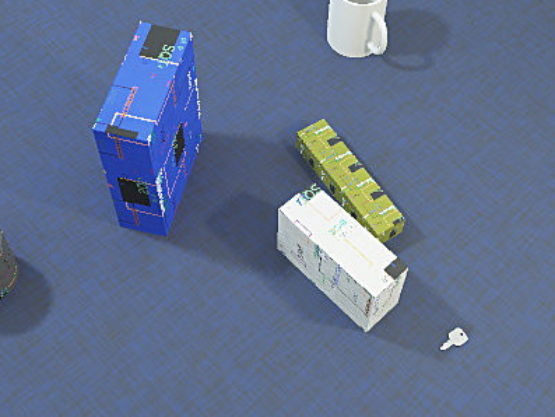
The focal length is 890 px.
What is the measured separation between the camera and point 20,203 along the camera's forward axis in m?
1.201

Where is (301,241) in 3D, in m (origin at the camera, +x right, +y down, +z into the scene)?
(0.030, 0.040, 1.089)

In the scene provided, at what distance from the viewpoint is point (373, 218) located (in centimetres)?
115.2

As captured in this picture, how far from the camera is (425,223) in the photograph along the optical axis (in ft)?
3.913

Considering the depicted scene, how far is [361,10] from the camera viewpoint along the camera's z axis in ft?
4.092

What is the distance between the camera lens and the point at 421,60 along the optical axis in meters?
1.336

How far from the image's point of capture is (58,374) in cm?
108.5

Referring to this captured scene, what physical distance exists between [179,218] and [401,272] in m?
0.321

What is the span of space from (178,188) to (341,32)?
0.343 metres

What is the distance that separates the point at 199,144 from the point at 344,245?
0.977ft

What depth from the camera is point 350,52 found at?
1.327 metres

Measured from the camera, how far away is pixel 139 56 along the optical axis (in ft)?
3.439

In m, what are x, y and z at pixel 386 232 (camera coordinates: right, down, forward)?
(0.143, 0.032, 1.153)

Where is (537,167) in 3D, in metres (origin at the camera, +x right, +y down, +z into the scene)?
(0.373, -0.059, 1.241)

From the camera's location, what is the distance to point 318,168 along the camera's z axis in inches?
47.81
